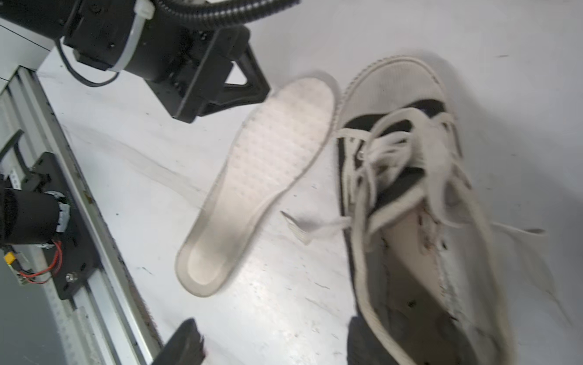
<question>Tell me the distance from the camera to the surface at [50, 88]. Tell me briefly.</question>
<answer>The depth is 17.6 in.</answer>
<question>Is it the case that the surface at [158, 172] lies farther from the camera than the surface at [552, 229]?</question>
<answer>Yep</answer>
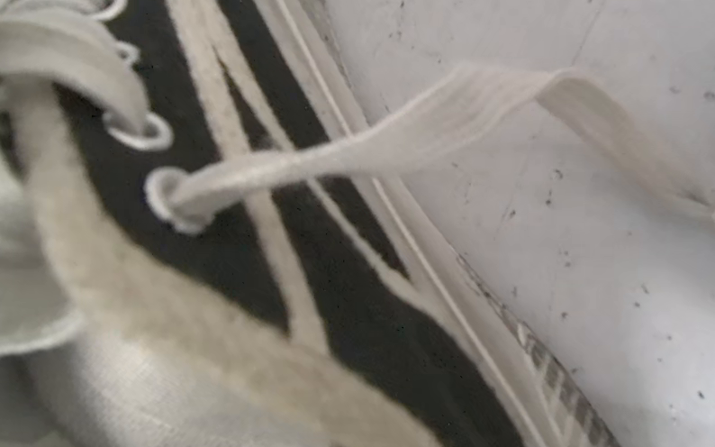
<question>Tell me the distance from the camera to the surface at [691, 387]. Tell me briefly.</question>
<answer>The depth is 5.2 in.</answer>
<question>Is it the case that the surface at [177, 211] lies farther from the camera than the surface at [526, 141]?</question>
<answer>Nope</answer>
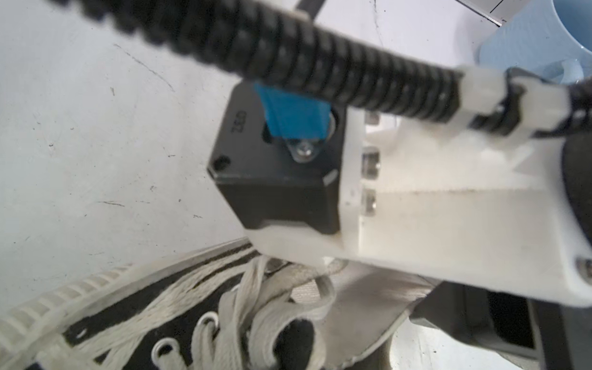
<question>Tell me the distance from the camera to the surface at [313, 160]. Tell me briefly.</question>
<answer>The depth is 2.9 in.</answer>
<question>Is it the case that the surface at [64, 103] lies farther from the camera than the surface at [570, 286]?</question>
<answer>Yep</answer>
